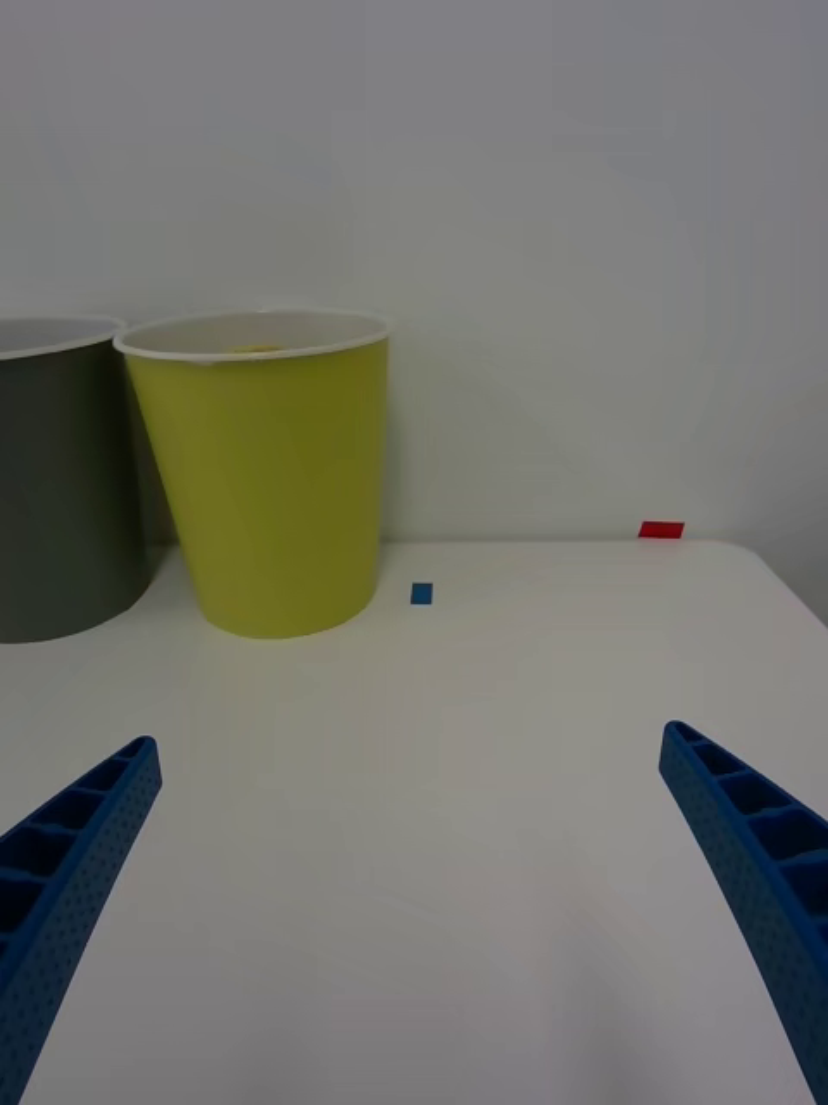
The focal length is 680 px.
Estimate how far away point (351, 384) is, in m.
0.468
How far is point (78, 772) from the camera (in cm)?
42.2
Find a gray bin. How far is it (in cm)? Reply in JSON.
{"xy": [62, 486], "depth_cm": 50.1}
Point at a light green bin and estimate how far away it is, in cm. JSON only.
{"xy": [276, 473], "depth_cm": 47.4}
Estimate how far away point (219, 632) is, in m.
0.562
